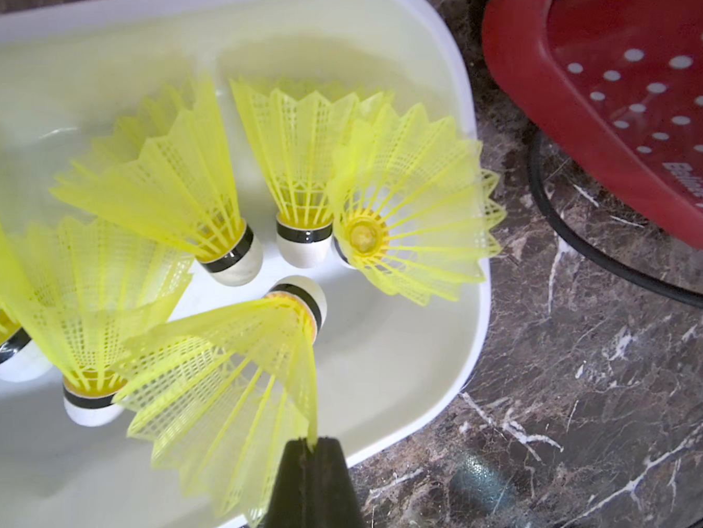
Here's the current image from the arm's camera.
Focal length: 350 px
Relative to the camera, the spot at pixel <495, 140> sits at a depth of 22.3 cm.
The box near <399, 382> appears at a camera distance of 16.4 cm.
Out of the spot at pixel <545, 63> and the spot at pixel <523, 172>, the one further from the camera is the spot at pixel <523, 172>.
